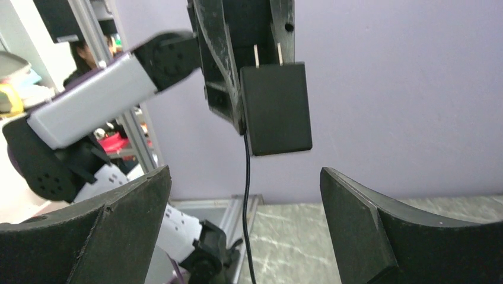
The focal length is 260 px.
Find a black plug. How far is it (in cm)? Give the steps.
Pixel: (273, 82)
Edge pixels: (271, 65), (280, 152)
Span in the image = √((280 − 271)² + (152 − 65)²) = 87 px
True span ≈ 4.3 cm
Depth = focal length × true span / span in the image = 260 × 4.3 / 87 = 12.9 cm
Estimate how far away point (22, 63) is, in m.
2.998
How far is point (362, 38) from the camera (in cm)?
53.0
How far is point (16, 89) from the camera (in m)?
2.820
